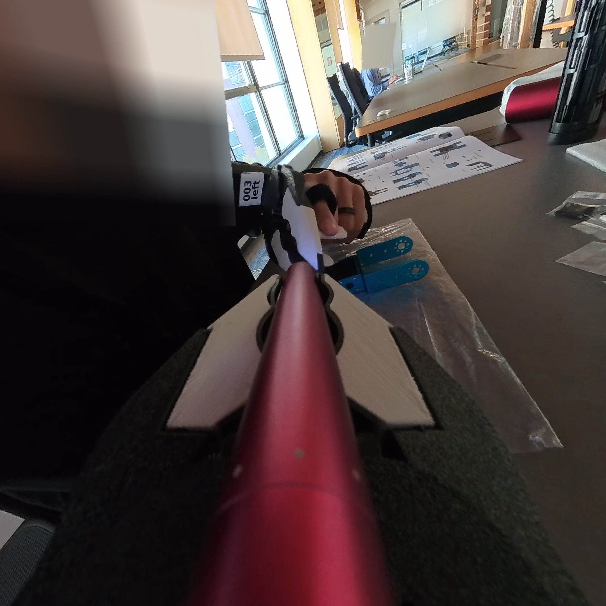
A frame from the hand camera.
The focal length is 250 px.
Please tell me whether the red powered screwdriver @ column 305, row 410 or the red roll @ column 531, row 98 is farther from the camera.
the red roll
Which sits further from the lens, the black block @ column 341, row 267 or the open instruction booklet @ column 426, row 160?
the open instruction booklet
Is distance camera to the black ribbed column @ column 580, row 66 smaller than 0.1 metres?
no
